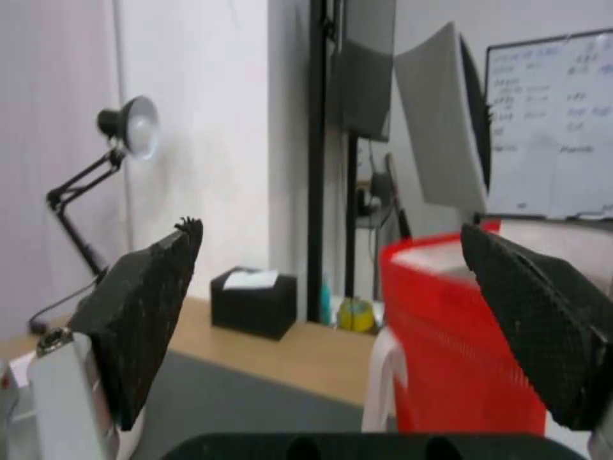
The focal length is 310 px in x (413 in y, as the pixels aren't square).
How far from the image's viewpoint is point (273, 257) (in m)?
0.947

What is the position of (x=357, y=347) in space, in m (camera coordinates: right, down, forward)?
(0.118, 0.212, 0.749)

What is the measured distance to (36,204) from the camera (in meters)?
1.079

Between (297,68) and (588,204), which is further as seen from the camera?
(588,204)

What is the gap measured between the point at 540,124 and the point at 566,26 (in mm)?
507

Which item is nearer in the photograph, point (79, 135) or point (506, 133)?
point (79, 135)

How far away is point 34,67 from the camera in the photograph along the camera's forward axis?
101.5 centimetres

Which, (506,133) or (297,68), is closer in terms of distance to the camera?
(297,68)

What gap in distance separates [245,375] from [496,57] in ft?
8.156

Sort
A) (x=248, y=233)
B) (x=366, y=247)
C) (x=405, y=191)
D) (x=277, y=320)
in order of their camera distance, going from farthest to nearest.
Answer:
(x=405, y=191) → (x=366, y=247) → (x=248, y=233) → (x=277, y=320)

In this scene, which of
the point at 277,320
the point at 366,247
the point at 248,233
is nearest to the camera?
the point at 277,320

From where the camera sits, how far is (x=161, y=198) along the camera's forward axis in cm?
101.4

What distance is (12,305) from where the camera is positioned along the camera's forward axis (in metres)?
1.045

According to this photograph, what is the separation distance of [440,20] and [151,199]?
241.9 cm

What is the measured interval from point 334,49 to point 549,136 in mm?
2110

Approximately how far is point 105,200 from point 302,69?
0.746 metres

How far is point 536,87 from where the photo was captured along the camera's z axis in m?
2.199

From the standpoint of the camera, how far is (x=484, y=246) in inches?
4.46

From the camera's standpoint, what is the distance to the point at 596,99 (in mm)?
2100

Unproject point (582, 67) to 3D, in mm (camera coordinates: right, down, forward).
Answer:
(1852, -827, 2095)

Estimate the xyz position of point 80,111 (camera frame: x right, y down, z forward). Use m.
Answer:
(-0.781, -0.304, 1.052)

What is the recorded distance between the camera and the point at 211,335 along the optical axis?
78.7cm

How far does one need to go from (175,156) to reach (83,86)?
391 millimetres
